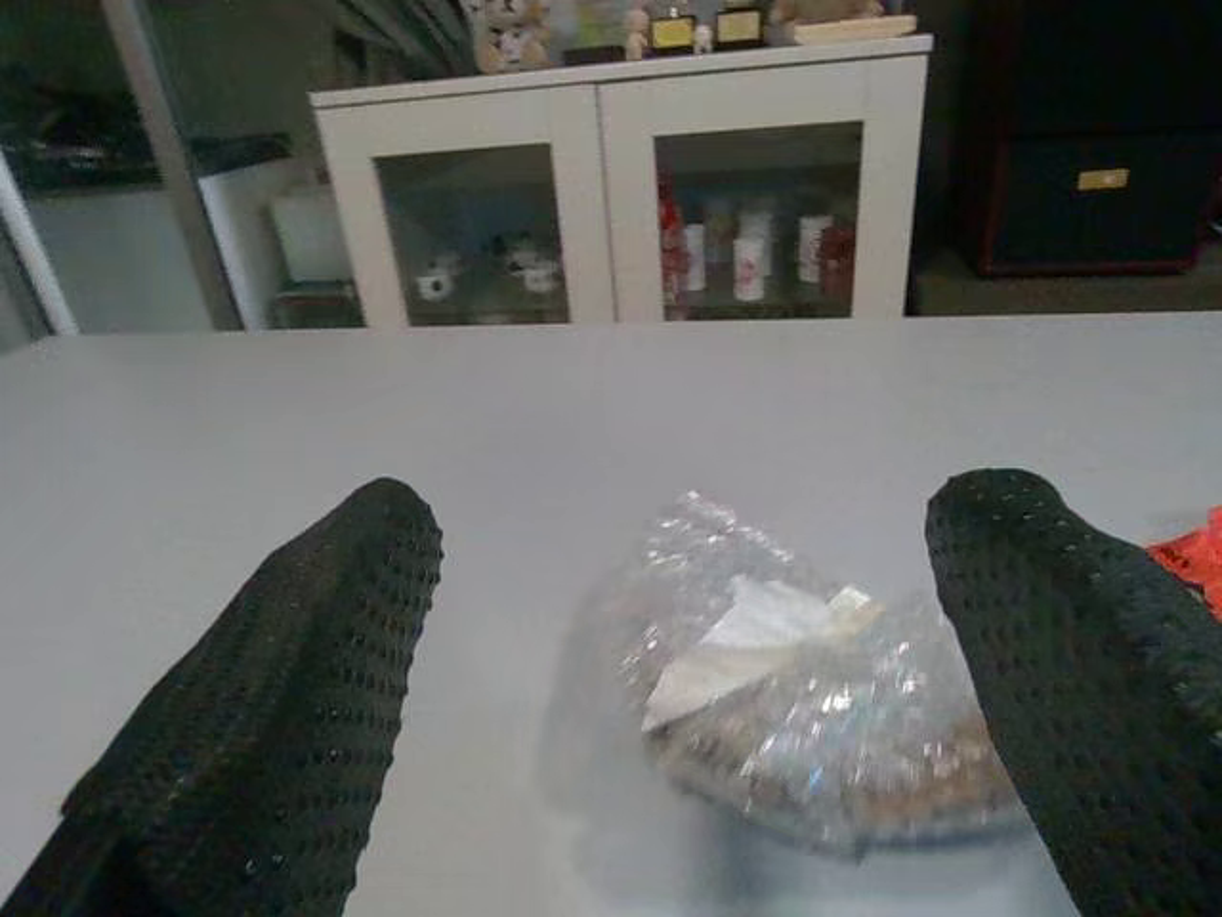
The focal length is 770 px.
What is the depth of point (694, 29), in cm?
102.8
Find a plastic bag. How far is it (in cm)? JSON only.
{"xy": [808, 705], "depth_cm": 18.5}
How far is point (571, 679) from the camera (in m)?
0.25
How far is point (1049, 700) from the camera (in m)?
0.07
